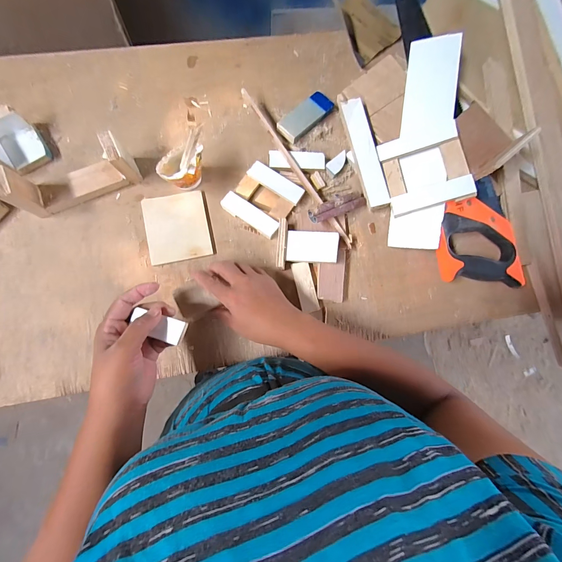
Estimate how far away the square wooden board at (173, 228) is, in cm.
44.1
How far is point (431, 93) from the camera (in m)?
0.441
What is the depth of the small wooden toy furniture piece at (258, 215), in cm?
45.2
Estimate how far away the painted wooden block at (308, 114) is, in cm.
47.1
